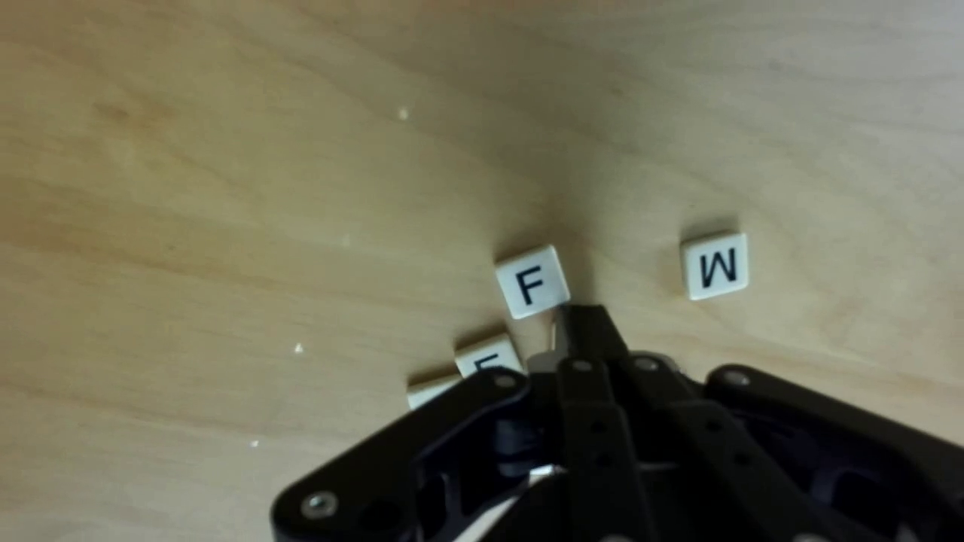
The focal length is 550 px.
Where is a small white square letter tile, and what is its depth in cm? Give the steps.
Pixel: (486, 354)
Endpoints: (460, 371), (515, 352)
Apparent size = sqrt((515 - 460)**2 + (371 - 352)**2) = 58 px
True size ~ 1.9 cm
Depth = focal length * true size / apparent size = 550 * 1.9 / 58 = 18.0 cm
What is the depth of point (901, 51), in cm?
15.3
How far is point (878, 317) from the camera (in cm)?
18.7
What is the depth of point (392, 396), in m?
0.182
